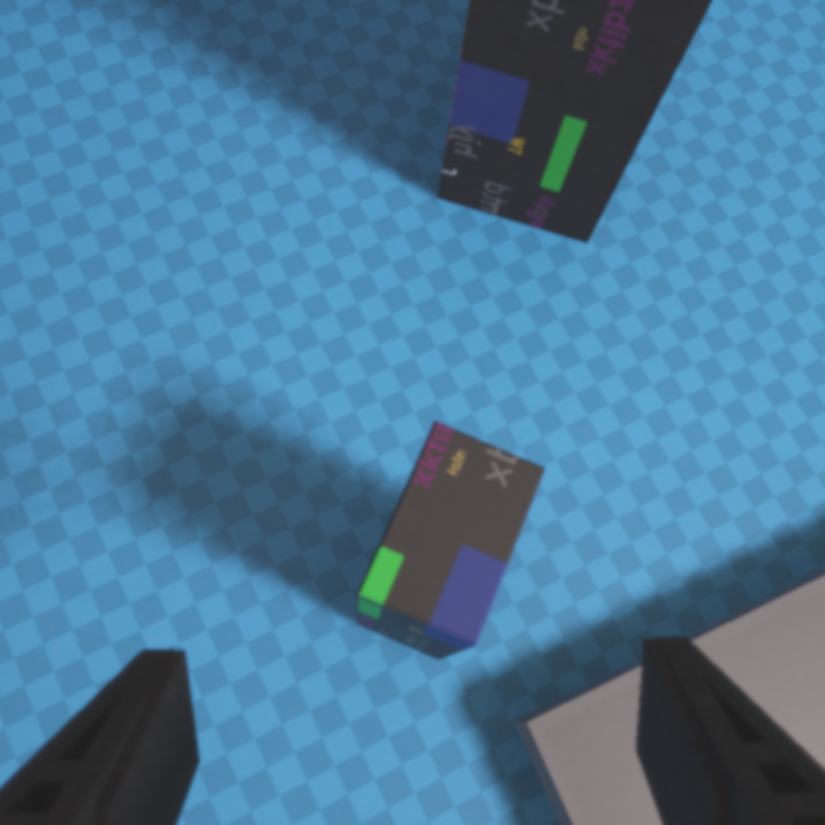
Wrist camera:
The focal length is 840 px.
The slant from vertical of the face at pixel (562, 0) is 0°.
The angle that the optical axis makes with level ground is 71°.
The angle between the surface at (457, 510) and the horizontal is 0°.
